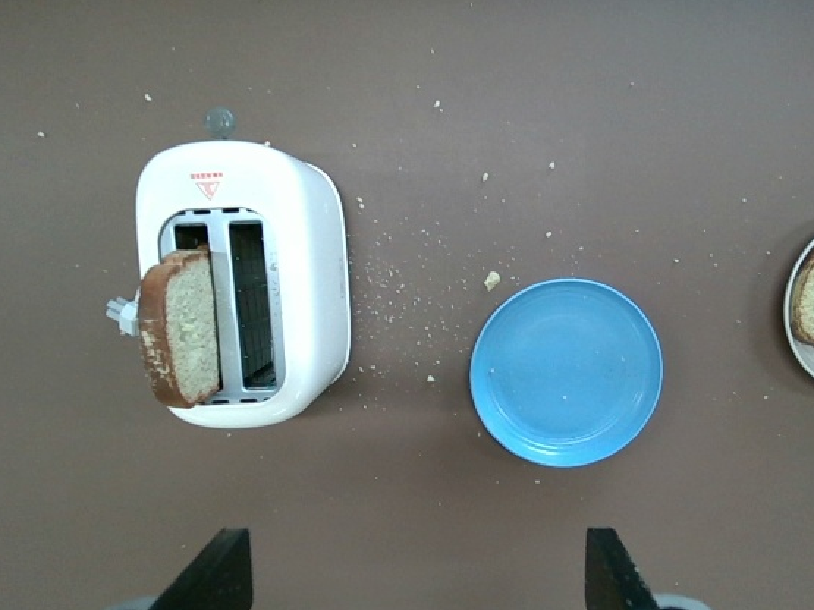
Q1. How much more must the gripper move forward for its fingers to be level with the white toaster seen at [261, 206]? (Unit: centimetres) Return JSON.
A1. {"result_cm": 26.7}

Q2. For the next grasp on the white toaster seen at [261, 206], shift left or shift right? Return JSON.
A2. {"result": "left"}

